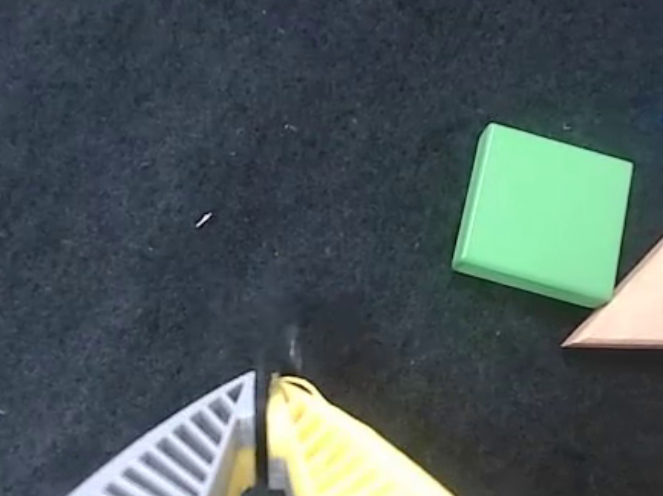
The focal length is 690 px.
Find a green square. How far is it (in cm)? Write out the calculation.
Location: (547, 201)
Edge pixels: (467, 195), (621, 236)
Size in the image = sqrt((621 - 467)^2 + (236 - 195)^2) = 159 px
True size ≈ 3.5 cm
Depth = focal length * true size / size in the image = 690 * 3.5 / 159 = 15.2 cm
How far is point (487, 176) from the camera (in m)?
0.157
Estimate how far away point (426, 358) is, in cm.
15.6
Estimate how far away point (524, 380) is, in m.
0.155
